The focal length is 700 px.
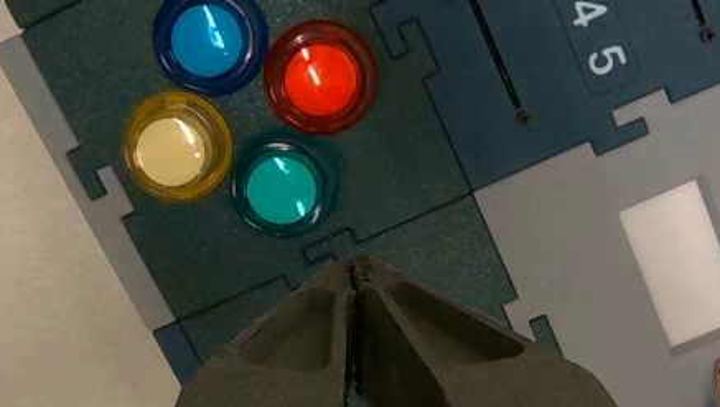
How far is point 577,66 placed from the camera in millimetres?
202

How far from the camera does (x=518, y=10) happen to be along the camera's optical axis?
0.197m

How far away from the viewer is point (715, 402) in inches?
9.20

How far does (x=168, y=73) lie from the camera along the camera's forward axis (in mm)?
193

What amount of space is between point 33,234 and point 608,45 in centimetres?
24.1

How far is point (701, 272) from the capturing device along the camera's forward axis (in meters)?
0.222

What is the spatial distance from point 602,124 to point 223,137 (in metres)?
0.110

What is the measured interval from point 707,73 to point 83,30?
179 millimetres

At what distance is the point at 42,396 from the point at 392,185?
0.214m

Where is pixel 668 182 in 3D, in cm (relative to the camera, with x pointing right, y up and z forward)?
(9.0, 0.7, 21.3)

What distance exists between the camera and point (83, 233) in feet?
0.981

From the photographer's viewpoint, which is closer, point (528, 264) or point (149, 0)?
point (149, 0)

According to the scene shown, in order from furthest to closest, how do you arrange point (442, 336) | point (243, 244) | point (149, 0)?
1. point (243, 244)
2. point (149, 0)
3. point (442, 336)

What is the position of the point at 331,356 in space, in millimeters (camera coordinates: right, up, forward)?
(-4, -20, 93)

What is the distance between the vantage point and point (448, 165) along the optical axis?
209mm

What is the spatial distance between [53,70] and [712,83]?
0.189 meters

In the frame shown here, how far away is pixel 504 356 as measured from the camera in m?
0.094

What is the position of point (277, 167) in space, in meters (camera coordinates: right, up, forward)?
(-0.024, 0.010, 0.198)

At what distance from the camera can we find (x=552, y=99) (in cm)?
20.5

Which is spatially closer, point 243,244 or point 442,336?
point 442,336

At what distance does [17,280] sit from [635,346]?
9.85 inches

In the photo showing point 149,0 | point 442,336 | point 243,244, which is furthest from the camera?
point 243,244

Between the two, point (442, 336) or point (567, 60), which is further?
point (567, 60)
